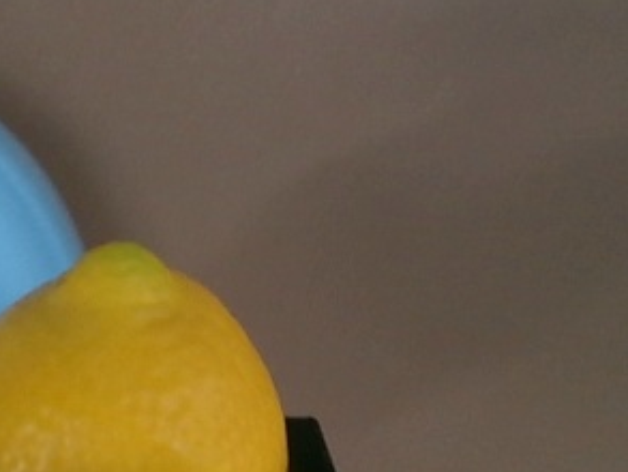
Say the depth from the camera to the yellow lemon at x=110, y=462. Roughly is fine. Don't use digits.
Twelve centimetres
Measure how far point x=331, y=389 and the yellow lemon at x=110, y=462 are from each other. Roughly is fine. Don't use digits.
Nineteen centimetres
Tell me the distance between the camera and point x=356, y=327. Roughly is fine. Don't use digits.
Thirty centimetres
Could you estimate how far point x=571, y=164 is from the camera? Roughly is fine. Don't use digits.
Thirty-one centimetres
